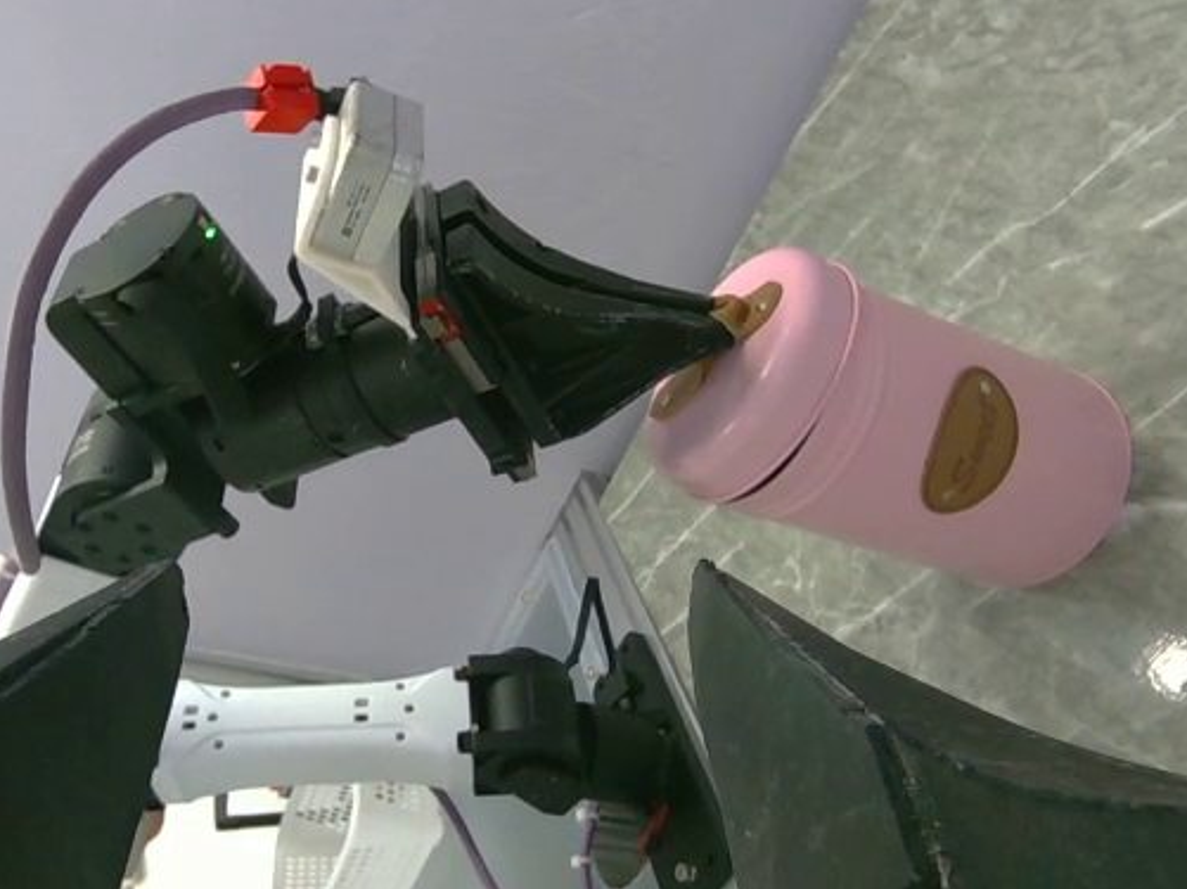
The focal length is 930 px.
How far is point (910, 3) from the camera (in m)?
0.593
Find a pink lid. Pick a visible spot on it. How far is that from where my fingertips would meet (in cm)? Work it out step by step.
Where the fingertips would meet: at (431, 584), depth ≈ 14.9 cm
Pink lid: at (756, 408), depth ≈ 33.8 cm
Ahead = object depth − fingertip depth = 33.8 − 14.9 = 18.9 cm
Right of the fingertips ≈ 11.1 cm
Down from the fingertips ≈ -4.0 cm
Straight-line distance = √(ahead² + right² + down²) = √(18.9² + 11.1² + (-4.0)²) = 22.3 cm
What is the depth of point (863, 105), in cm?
61.2
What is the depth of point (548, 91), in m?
0.672
